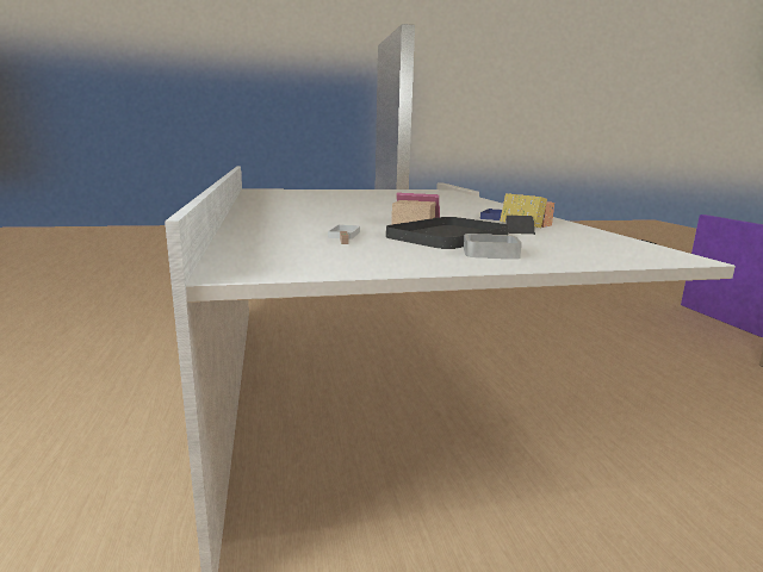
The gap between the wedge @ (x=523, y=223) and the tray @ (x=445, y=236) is 2 centimetres.
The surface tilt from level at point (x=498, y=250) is 90°.
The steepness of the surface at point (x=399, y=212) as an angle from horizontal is 90°.
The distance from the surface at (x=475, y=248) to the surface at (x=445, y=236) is 23 centimetres.
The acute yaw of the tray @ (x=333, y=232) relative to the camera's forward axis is 8°.
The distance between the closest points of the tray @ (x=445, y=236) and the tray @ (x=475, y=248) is 1 centimetre.
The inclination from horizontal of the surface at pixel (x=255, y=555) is 0°.
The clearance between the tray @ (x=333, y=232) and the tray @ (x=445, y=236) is 8 centimetres.
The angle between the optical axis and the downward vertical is 74°.
